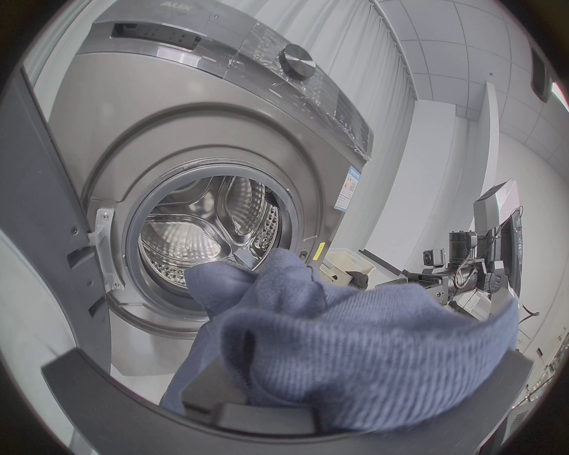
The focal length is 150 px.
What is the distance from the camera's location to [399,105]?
1.324m

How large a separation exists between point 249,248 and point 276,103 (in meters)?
0.532

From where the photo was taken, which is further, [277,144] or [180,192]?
[180,192]

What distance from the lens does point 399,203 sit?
1.931m

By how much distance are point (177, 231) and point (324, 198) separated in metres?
0.457

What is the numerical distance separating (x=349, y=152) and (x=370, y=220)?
1984mm

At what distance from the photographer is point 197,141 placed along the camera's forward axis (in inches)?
6.26

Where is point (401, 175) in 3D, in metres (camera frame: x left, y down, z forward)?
(-1.748, -0.764, 1.892)

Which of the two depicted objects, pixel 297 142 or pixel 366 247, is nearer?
pixel 297 142

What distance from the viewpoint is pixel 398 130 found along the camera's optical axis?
1.513m

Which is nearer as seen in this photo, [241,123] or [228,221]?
[241,123]

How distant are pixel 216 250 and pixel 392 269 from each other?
7.857 feet

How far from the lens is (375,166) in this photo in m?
1.461

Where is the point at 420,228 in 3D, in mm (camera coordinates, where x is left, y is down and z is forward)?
(-1925, 20, 1726)

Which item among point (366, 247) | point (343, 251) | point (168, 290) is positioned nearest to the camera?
point (168, 290)

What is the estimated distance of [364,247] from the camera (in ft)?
7.513

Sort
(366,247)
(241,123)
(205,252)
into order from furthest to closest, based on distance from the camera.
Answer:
(366,247), (205,252), (241,123)

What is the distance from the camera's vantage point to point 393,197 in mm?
1987

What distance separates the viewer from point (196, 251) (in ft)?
1.627

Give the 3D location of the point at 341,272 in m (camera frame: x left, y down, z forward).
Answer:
(-0.257, 0.207, 0.658)

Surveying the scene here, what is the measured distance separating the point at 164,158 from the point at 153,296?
0.219 m

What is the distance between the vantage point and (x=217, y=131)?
0.546 ft

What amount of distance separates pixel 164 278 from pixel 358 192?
1637 mm
